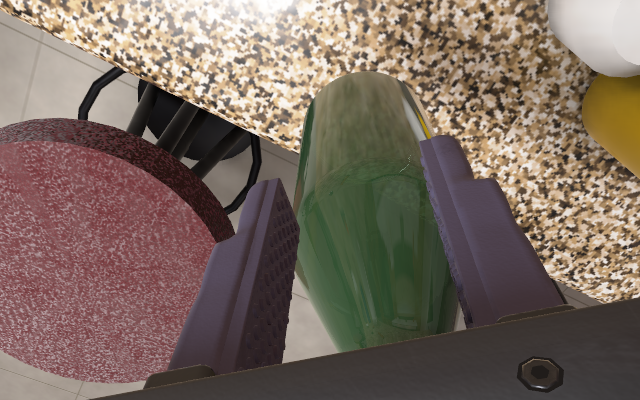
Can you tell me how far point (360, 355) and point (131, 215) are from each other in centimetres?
67.1

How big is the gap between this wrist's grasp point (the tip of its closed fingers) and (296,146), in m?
0.320

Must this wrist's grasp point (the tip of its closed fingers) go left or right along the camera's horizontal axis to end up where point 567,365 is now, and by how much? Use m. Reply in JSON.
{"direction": "right", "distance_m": 0.016}

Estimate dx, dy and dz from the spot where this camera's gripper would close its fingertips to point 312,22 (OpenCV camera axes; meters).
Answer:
(-0.017, -0.141, 0.259)

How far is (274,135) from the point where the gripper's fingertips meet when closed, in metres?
0.319

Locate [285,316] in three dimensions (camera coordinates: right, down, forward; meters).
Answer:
(-0.008, 0.028, 0.122)

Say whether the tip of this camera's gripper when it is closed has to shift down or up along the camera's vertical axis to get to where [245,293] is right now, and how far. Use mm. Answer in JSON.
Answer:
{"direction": "down", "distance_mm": 24}

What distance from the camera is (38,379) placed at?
202.1 centimetres

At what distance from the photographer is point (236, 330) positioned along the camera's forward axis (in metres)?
0.097

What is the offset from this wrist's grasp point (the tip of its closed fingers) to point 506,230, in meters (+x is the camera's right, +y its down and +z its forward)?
(0.025, 0.010, -0.055)

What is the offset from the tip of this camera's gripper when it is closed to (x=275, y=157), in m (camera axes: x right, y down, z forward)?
(-0.145, -0.124, 1.364)

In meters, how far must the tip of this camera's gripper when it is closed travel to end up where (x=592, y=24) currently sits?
0.277

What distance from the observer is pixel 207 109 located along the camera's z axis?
458mm

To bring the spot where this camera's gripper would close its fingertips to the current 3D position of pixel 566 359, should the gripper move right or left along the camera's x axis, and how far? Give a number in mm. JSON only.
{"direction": "right", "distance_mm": 16}

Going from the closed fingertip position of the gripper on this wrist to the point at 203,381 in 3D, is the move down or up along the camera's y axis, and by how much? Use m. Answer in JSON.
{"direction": "down", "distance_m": 0.029}

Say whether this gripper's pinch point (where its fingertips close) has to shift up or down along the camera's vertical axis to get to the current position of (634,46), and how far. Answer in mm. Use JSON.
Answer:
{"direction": "up", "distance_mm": 97}

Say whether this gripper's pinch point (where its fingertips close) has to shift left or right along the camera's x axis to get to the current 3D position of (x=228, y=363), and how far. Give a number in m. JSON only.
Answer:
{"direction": "left", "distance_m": 0.027}

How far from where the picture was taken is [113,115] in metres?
1.462

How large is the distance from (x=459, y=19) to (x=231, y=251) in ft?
1.159

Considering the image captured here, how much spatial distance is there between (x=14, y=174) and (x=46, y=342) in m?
0.302
